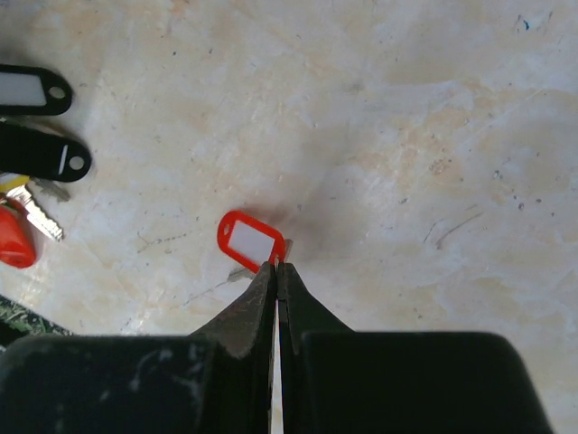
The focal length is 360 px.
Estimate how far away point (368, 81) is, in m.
0.15
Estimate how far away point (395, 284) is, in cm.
18.8
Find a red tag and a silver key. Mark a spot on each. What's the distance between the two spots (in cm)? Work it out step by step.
Red tag: at (246, 239), depth ≈ 17.1 cm
Silver key: at (37, 216), depth ≈ 19.5 cm
Offset across the image ≈ 12.0 cm
Depth offset = 19.5 - 17.1 = 2.4 cm
Straight-line distance = √(offset across the image² + depth offset²) = √(12.0² + 2.4²) = 12.2 cm
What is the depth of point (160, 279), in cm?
20.3
